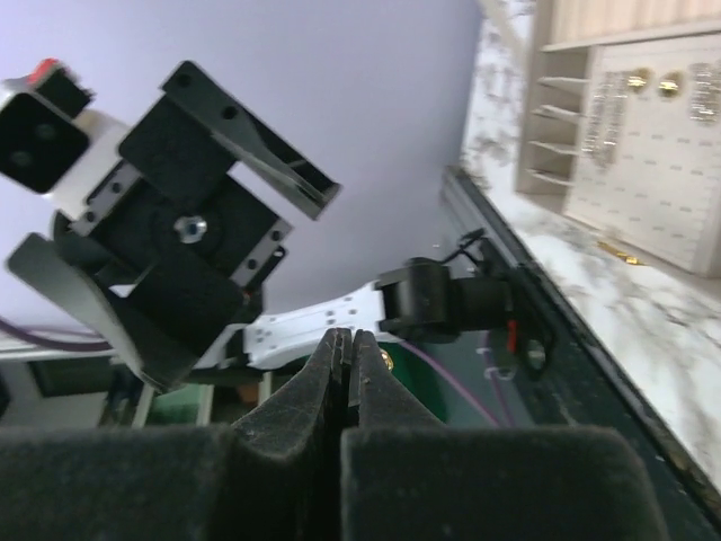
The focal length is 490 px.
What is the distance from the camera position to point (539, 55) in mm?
324

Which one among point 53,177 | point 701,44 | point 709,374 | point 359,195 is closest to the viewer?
point 701,44

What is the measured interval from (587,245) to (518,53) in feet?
0.576

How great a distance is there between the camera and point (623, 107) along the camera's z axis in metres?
0.247

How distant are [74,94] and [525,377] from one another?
0.478 m

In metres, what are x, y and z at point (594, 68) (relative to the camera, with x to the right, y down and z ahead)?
(0.131, -0.113, 0.269)

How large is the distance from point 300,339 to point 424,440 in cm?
53.6

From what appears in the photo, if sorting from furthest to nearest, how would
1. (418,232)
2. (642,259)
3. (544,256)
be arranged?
(418,232), (544,256), (642,259)

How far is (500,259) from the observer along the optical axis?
57.9cm

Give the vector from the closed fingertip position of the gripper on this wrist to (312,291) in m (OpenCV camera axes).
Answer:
(-0.083, 0.018, 0.726)

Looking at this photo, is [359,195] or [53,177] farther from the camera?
[359,195]

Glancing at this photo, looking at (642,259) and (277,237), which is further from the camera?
(277,237)

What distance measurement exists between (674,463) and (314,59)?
0.603 metres

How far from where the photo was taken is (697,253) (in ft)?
0.666

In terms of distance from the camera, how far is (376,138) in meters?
0.732

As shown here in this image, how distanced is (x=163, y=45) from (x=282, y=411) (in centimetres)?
67.6

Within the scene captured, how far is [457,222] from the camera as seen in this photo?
732 millimetres

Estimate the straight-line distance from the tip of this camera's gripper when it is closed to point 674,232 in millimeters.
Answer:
162

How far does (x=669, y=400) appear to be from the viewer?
32.6 centimetres

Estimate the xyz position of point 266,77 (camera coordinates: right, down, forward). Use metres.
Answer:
(-0.127, -0.262, 0.666)

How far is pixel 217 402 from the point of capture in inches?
110.82

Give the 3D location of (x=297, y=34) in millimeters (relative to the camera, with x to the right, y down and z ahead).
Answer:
(-82, -309, 641)

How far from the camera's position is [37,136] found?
243 millimetres

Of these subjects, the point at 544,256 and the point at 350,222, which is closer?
the point at 544,256

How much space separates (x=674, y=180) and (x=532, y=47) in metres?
0.155

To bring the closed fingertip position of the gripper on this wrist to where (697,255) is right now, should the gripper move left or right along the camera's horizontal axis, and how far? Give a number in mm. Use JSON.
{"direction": "right", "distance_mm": 145}

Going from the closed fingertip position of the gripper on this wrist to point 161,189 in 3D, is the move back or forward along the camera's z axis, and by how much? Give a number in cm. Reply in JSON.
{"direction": "forward", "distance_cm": 10.6}
